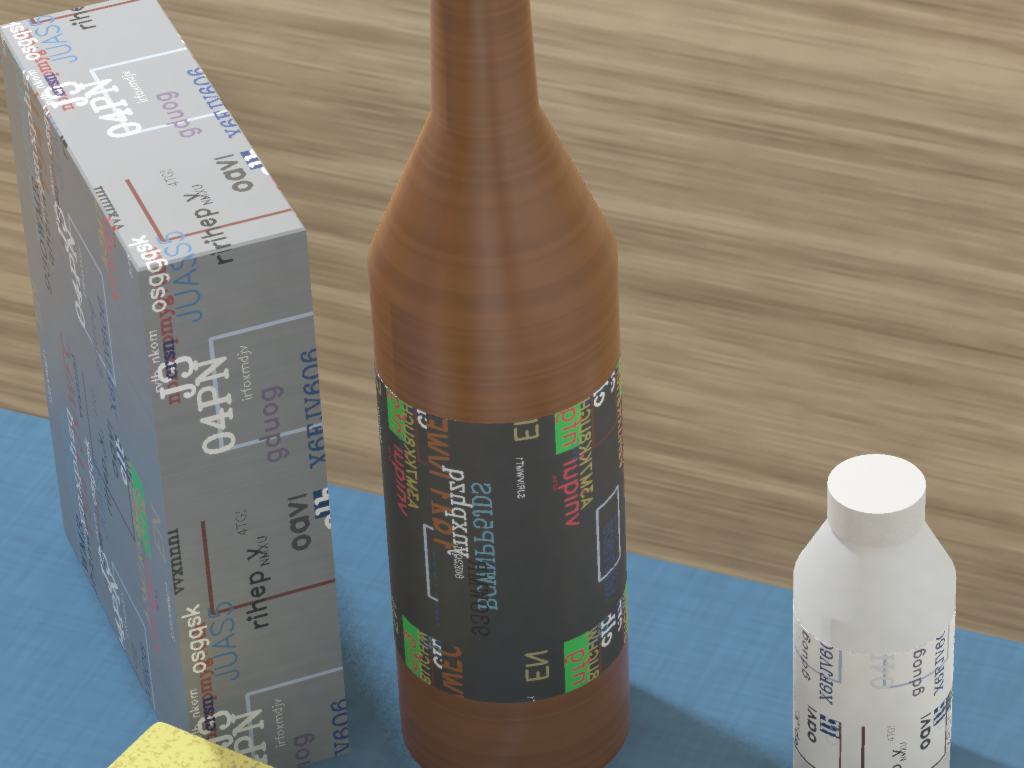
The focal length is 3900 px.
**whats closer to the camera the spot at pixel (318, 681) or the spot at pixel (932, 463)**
the spot at pixel (318, 681)

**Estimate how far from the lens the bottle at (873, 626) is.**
approximately 1.2 metres

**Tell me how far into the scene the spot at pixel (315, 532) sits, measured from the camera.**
approximately 1.2 metres

